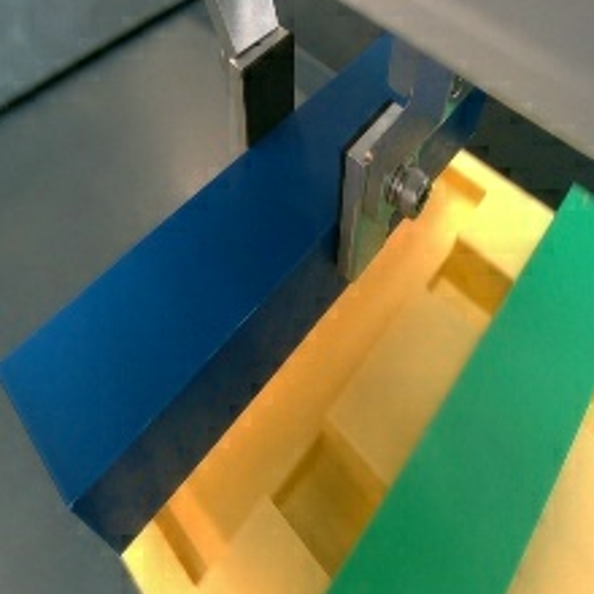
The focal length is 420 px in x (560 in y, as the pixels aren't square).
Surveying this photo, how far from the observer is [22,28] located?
1.121ft

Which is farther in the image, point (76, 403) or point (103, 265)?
point (103, 265)

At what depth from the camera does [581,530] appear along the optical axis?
0.498 ft

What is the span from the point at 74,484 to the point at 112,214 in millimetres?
230

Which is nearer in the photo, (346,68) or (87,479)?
(87,479)

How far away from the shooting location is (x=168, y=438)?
0.10m

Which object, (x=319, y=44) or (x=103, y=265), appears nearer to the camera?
(x=103, y=265)

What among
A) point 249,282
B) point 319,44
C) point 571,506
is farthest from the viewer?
point 319,44

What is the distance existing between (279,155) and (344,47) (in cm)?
26.9

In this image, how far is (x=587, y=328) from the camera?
0.516ft

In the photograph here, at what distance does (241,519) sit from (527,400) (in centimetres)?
10.5

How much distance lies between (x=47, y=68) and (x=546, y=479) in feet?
1.34

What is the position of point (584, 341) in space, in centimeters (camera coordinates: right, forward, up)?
(10.5, 15.5, -1.2)

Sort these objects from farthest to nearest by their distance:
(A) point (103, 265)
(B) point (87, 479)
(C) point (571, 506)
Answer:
1. (A) point (103, 265)
2. (C) point (571, 506)
3. (B) point (87, 479)

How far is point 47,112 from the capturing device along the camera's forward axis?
0.34 meters

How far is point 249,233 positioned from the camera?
0.393ft

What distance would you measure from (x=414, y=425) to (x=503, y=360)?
0.125 feet

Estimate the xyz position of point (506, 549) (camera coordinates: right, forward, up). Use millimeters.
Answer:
(60, 122, -55)

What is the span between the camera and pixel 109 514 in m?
0.10

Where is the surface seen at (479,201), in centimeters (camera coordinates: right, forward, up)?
(10.0, 23.3, 4.0)

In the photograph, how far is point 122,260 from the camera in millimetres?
114

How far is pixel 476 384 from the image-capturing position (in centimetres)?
14.6

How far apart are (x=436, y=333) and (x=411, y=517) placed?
7.7 centimetres
